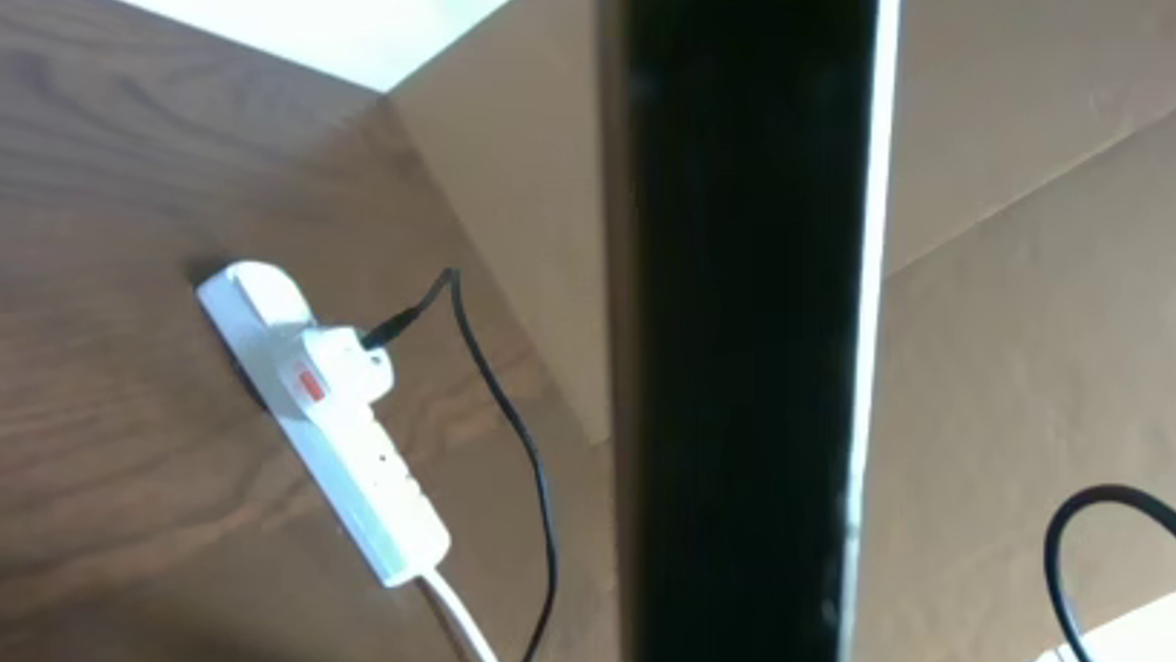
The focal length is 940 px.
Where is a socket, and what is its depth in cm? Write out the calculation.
Position in the image: (251, 300)
Endpoints: (248, 263), (442, 559)
Apparent size = sqrt((442 - 248)^2 + (559 - 263)^2) = 354 px
Actual size: about 20.4 cm
Depth = focal length * actual size / apparent size = 940 * 20.4 / 354 = 54.2 cm
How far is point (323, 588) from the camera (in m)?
0.503
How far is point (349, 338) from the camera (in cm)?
53.4
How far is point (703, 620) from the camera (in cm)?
5.3
